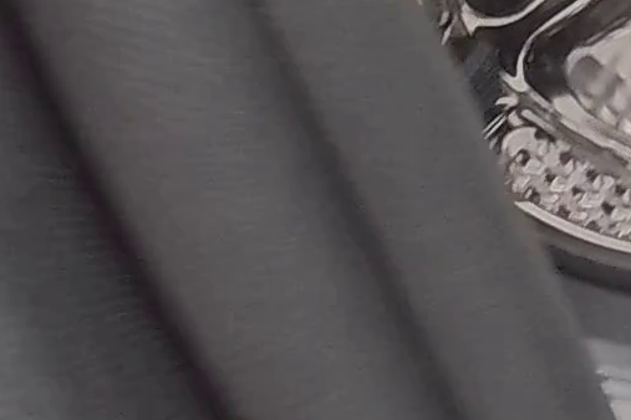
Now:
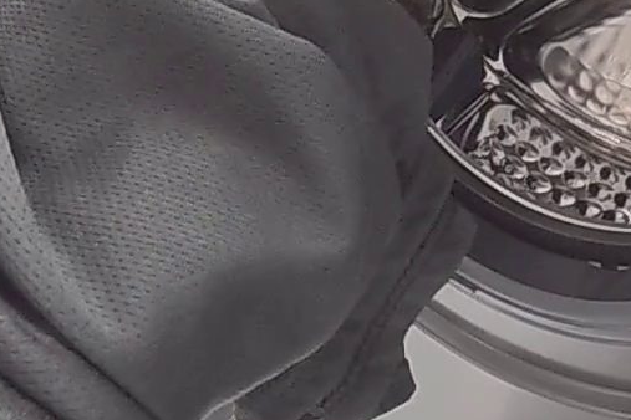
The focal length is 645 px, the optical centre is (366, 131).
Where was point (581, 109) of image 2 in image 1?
[617, 131]
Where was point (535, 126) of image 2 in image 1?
[564, 149]
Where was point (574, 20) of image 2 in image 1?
[605, 20]
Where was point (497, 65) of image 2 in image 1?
[515, 80]
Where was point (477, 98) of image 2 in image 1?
[494, 118]
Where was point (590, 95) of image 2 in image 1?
[626, 115]
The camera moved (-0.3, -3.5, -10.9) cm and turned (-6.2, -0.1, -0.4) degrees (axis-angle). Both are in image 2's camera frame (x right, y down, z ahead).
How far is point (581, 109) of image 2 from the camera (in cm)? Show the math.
Match in image 1: (617, 131)
Lens distortion: too large to triangulate
Estimated depth ≈ 62.3 cm
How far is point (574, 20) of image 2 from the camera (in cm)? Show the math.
Match in image 1: (605, 20)
Lens distortion: too large to triangulate
Estimated depth ≈ 59.6 cm
